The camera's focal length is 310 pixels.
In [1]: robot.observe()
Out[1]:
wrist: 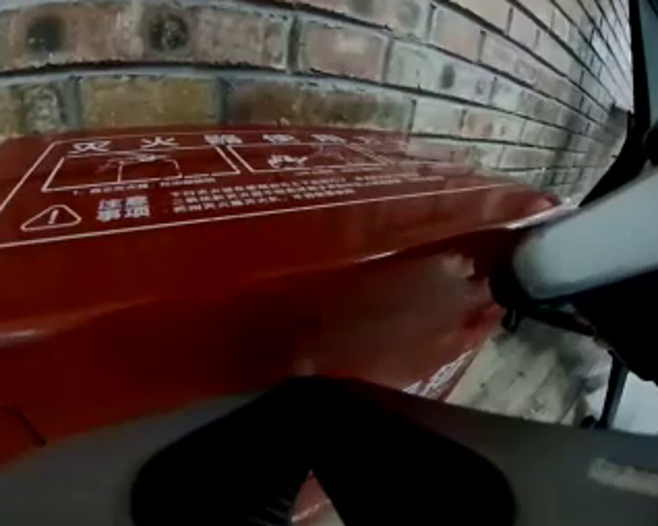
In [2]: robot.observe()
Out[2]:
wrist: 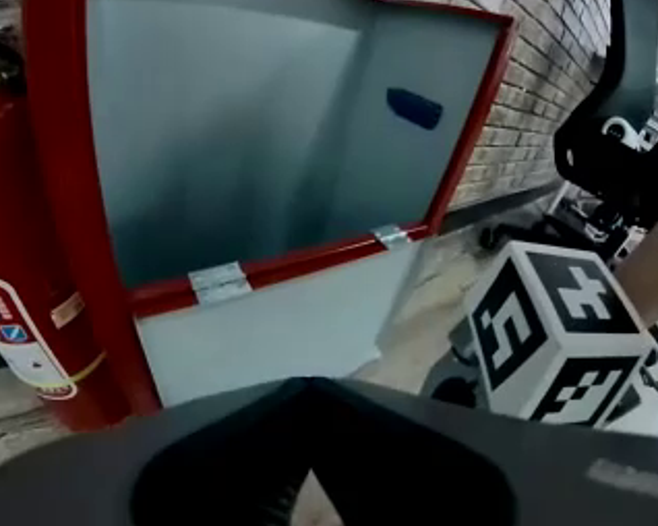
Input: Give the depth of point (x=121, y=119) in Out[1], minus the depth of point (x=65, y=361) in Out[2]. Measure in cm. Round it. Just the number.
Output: -4
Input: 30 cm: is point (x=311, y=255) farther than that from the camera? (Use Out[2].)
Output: No.
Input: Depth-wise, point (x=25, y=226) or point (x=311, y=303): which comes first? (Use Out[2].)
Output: point (x=25, y=226)
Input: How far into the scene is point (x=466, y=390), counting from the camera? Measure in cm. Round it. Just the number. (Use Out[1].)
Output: 72
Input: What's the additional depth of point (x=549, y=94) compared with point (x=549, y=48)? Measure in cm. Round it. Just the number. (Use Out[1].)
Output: 9
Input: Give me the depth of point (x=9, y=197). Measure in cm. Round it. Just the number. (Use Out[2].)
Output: 14
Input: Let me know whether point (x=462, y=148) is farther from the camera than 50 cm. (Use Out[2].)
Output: No.
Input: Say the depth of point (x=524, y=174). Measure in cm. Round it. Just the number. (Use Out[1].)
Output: 68
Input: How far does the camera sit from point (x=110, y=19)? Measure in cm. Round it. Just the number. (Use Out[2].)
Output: 18
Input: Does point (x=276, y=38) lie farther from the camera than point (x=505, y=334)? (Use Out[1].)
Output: No.
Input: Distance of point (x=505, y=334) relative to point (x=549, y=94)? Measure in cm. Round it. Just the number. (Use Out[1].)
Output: 68
